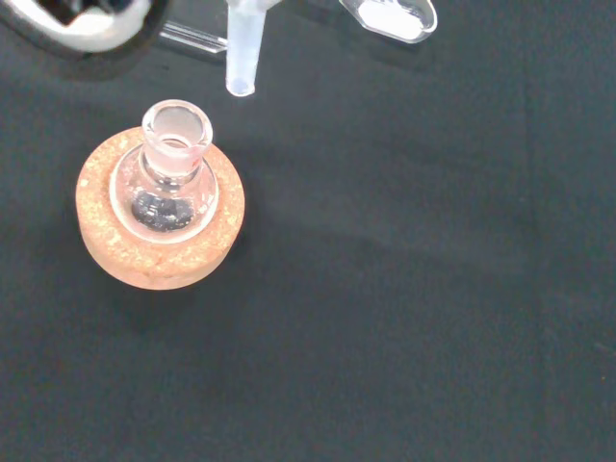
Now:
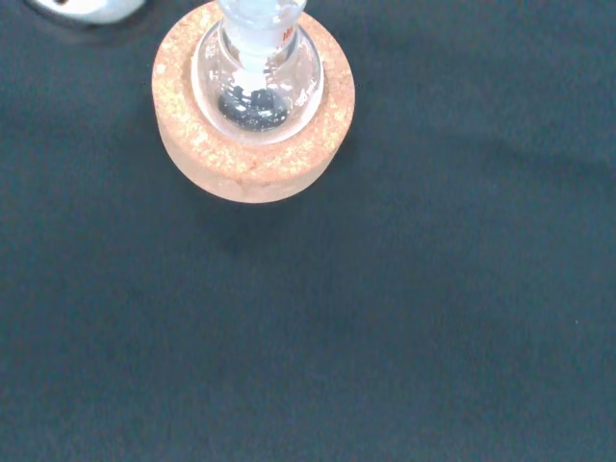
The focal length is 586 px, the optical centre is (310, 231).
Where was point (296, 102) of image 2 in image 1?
[199, 211]
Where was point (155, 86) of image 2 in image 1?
[78, 196]
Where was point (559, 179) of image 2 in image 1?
[412, 269]
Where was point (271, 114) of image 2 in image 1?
[175, 218]
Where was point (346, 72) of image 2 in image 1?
[238, 186]
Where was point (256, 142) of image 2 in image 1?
[162, 242]
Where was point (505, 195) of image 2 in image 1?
[369, 282]
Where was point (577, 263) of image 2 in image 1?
[426, 337]
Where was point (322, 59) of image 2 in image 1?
[218, 176]
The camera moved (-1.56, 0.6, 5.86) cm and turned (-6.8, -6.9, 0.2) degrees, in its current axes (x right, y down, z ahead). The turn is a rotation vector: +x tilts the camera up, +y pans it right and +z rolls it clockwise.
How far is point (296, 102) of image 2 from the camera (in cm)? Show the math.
In image 1: (199, 211)
Lens distortion: small
Corrected for the turn = (199, 211) rotated by (6.8, 6.9, -0.2) degrees = (270, 142)
Disparity in y = 142 - 102 = 40 px
Pixels from centre = 142 - 231 = -89 px
Depth = (focal length × move down - pixels from centre × move ahead) / disparity = (586 × 0.6 - (-89) × 5.86) / 40 = (351.6 - (-521.54)) / 40 = 873.14 / 40 = 21.8 cm
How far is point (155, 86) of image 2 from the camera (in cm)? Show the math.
In image 1: (78, 196)
Lens distortion: small
Corrected for the turn = (78, 196) rotated by (6.8, 6.9, -0.2) degrees = (154, 129)
Disparity in y = 129 - 86 = 43 px
Pixels from centre = 129 - 231 = -102 px
Depth = (focal length × move down - pixels from centre × move ahead) / disparity = (586 × 0.6 - (-102) × 5.86) / 43 = (351.6 - (-597.72)) / 43 = 949.32 / 43 = 22.1 cm
